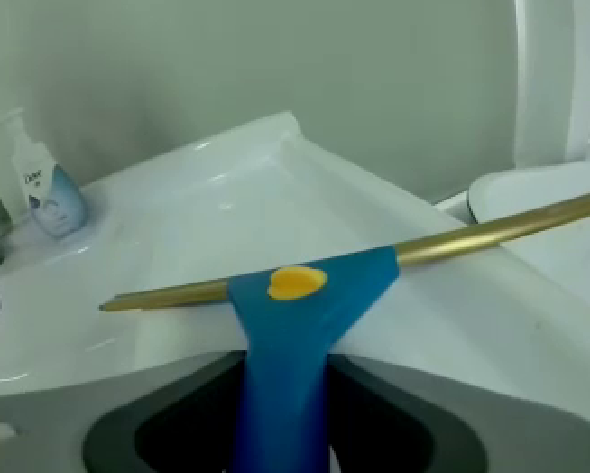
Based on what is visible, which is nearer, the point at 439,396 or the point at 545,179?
the point at 439,396

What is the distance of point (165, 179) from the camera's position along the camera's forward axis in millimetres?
354

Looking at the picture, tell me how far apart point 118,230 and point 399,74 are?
606 millimetres

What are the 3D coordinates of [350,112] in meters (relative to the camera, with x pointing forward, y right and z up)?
(0.537, 0.118, 0.260)

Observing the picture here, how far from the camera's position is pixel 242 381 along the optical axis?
0.090m

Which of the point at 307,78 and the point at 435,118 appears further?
the point at 435,118

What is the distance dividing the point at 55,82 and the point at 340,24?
54.0 cm

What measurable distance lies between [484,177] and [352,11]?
1.324 ft

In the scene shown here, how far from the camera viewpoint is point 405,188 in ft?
2.212

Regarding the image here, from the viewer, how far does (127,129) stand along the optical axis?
430mm

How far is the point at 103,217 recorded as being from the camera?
0.321 m

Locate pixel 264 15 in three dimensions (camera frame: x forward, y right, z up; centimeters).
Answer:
(40.2, -5.4, 39.3)

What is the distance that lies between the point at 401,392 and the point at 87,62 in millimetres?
592

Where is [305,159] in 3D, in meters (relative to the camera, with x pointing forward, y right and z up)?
(0.314, 0.013, 0.091)

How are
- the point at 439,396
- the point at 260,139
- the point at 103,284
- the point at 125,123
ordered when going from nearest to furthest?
1. the point at 439,396
2. the point at 103,284
3. the point at 260,139
4. the point at 125,123

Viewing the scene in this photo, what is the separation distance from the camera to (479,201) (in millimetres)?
358

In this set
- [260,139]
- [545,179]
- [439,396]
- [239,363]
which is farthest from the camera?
[545,179]

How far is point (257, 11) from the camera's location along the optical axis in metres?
0.397

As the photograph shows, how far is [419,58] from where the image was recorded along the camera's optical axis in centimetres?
51.2

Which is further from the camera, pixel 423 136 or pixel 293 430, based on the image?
pixel 423 136

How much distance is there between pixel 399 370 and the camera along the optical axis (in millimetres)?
79

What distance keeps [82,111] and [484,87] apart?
92.7cm

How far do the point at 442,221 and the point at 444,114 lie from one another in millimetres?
598
